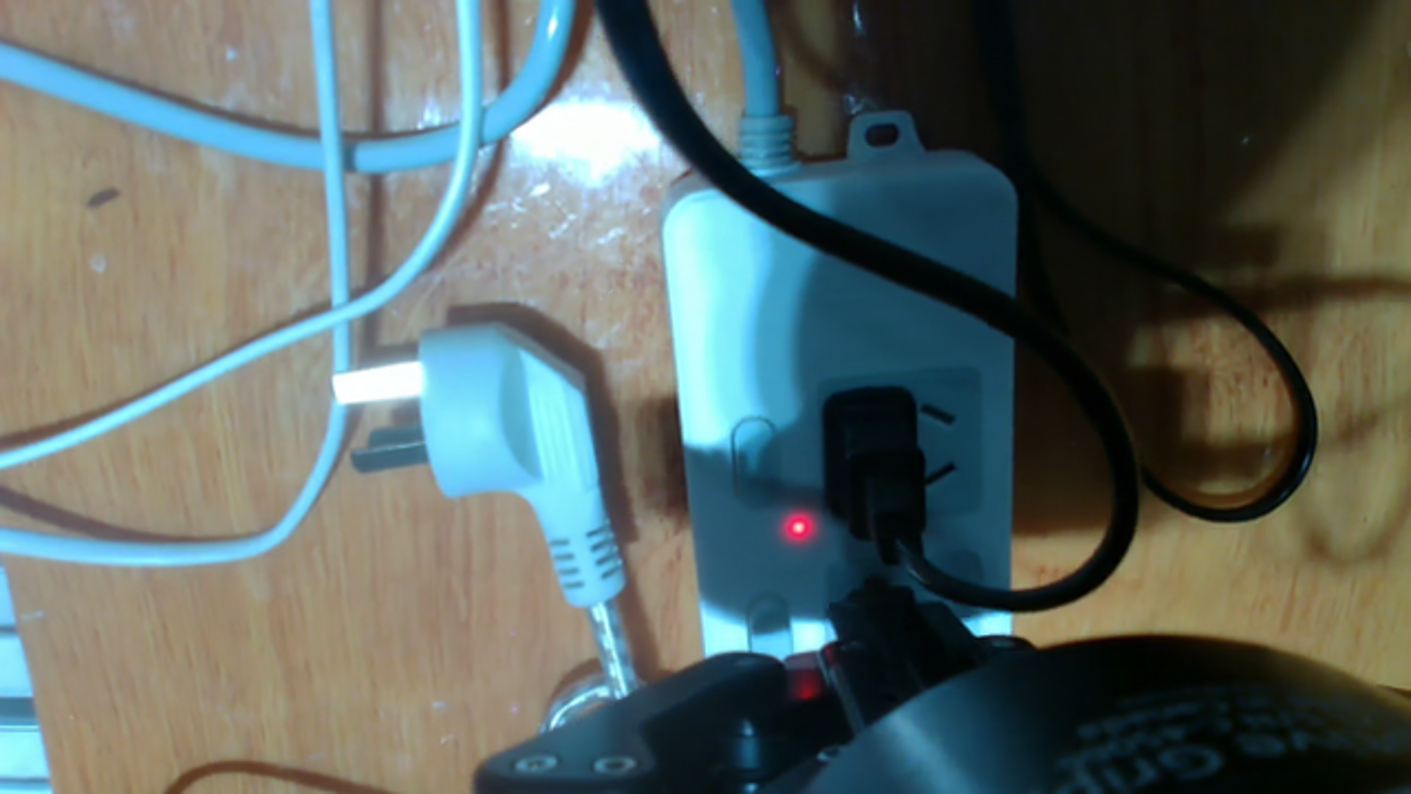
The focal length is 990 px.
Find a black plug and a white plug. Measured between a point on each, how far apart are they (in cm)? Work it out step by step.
Black plug: pixel (874, 462), depth ≈ 19.5 cm
White plug: pixel (501, 440), depth ≈ 20.3 cm
Gap in the image plane ≈ 7.5 cm
Depth gap = 20.3 - 19.5 = 0.8 cm
Total distance = sqrt(gap in the image plane^2 + depth gap^2) = sqrt(7.5^2 + 0.8^2) = 7.5 cm
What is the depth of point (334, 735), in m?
0.26
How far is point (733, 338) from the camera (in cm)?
20.0
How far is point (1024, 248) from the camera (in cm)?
22.4
